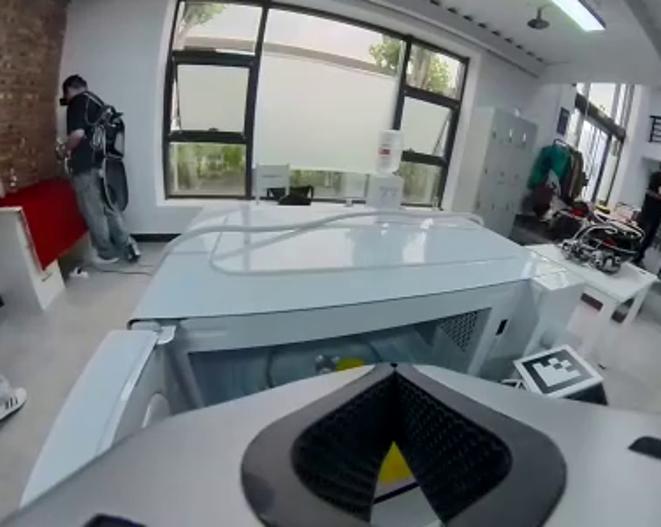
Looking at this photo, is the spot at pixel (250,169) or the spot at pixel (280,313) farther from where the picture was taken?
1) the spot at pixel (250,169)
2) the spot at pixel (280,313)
1)
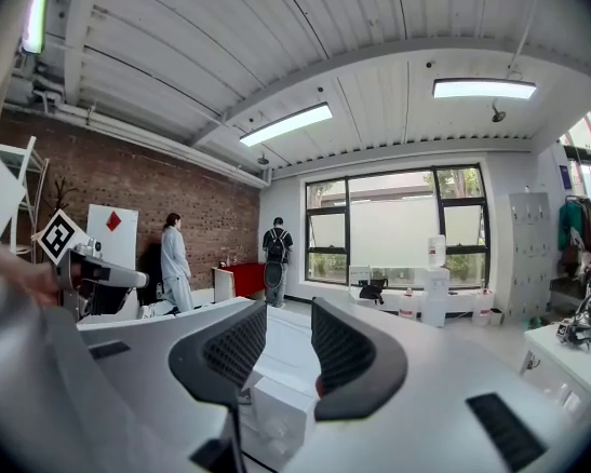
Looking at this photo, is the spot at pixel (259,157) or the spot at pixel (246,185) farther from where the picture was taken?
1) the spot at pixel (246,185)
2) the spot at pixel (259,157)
1)
